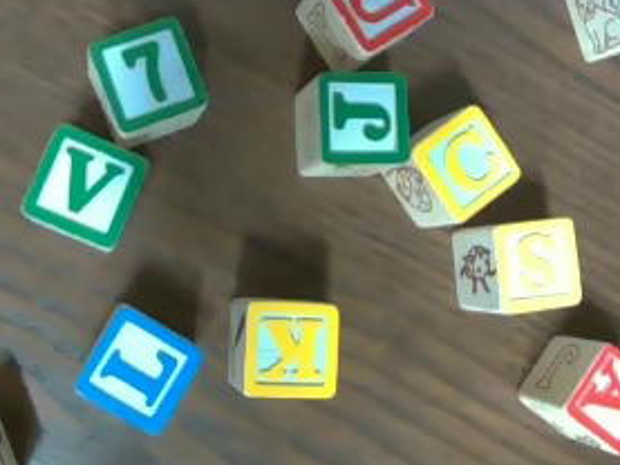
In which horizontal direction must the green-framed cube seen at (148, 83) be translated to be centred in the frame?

Right

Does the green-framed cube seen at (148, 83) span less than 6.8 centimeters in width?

Yes

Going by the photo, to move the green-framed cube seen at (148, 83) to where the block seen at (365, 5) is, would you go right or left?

Right

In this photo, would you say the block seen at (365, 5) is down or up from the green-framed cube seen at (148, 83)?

Up

